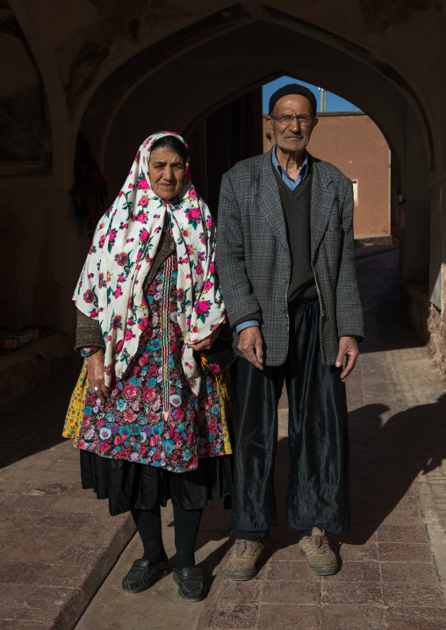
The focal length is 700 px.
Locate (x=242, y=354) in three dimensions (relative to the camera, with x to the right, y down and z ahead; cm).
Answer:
(8, 15, 272)

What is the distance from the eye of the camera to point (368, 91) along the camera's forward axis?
30.5 ft

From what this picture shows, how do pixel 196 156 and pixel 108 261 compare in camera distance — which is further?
pixel 196 156

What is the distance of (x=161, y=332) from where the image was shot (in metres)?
2.71

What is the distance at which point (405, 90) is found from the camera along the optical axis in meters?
7.14

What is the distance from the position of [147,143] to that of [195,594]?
1.79 meters

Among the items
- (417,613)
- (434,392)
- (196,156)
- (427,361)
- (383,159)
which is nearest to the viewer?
(417,613)

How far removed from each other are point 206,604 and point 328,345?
3.71ft

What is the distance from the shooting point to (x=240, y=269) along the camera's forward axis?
2.71 meters

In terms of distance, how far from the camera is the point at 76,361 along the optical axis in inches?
290

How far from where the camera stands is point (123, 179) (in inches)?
364

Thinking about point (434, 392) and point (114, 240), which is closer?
point (114, 240)

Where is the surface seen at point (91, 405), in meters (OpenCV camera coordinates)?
(-0.52, 0.36, 2.77)

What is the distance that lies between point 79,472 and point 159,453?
1.70m

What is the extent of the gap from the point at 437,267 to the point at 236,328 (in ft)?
14.7

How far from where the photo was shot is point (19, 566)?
9.98 ft

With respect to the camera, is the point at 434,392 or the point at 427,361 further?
the point at 427,361

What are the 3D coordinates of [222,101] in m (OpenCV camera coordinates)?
(-0.01, -3.05, 9.99)

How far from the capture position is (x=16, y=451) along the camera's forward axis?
15.4 ft

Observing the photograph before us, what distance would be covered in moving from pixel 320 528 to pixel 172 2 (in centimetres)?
555

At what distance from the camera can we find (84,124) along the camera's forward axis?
24.2ft

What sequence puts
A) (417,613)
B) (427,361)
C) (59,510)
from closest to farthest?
(417,613) → (59,510) → (427,361)

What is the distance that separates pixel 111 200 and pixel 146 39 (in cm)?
232
